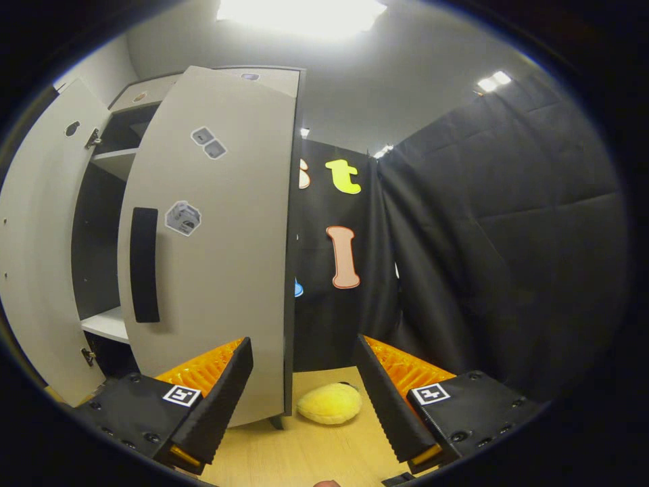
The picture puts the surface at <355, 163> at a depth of 125.7 cm.
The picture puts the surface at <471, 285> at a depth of 66.3 cm.
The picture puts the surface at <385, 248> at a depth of 111.2 cm.
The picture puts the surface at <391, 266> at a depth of 108.3 cm.
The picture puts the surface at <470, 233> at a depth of 68.5 cm.
